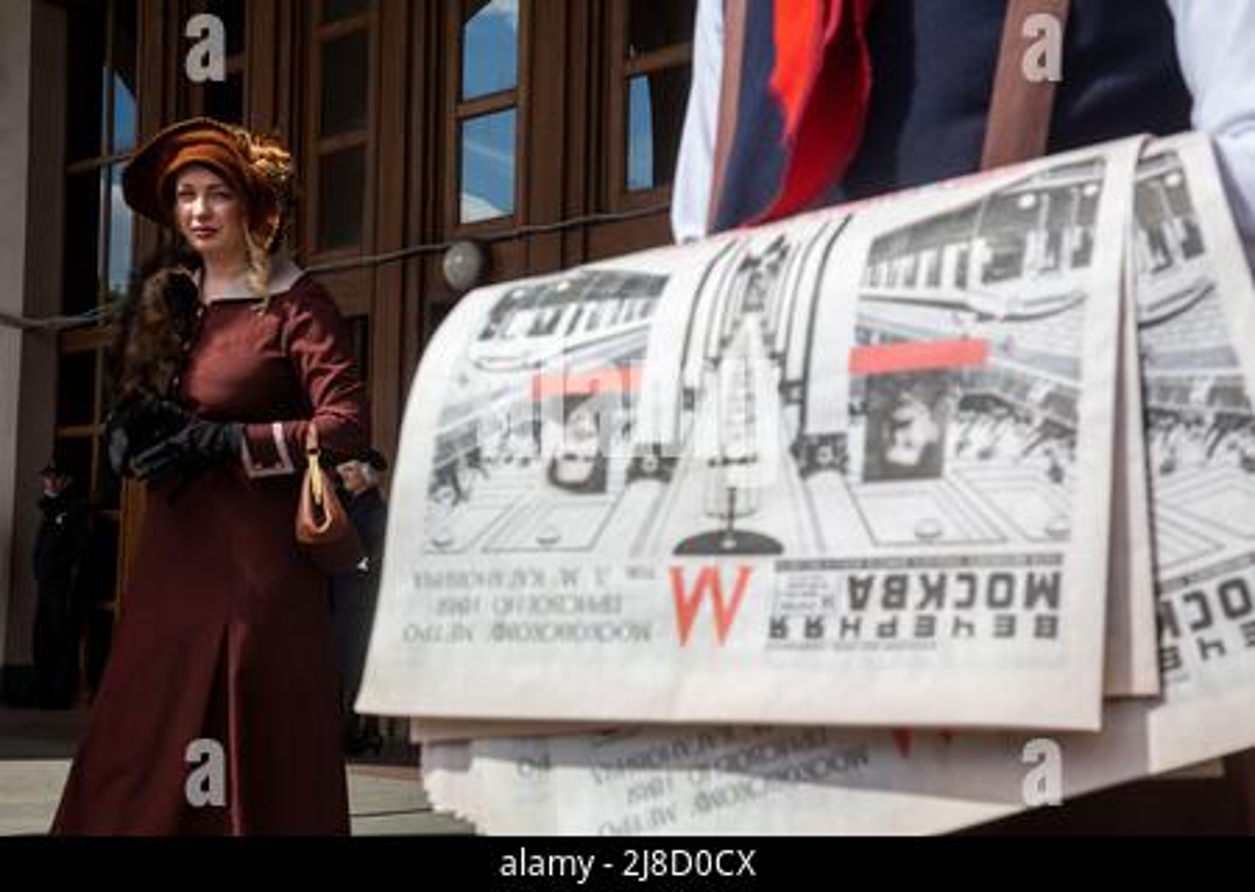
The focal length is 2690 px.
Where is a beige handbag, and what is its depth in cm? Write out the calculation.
Pixel: (324, 517)
Edge pixels: (310, 422), (338, 572)
Apparent size = √((338 - 310)² + (572 - 422)²) = 153 px
Real size ≈ 28.4 cm
Distance = focal length · real size / apparent size = 2690 · 28.4 / 153 = 499.3 cm
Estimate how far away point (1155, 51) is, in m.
3.30
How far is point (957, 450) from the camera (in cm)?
299.3
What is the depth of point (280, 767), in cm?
515.6
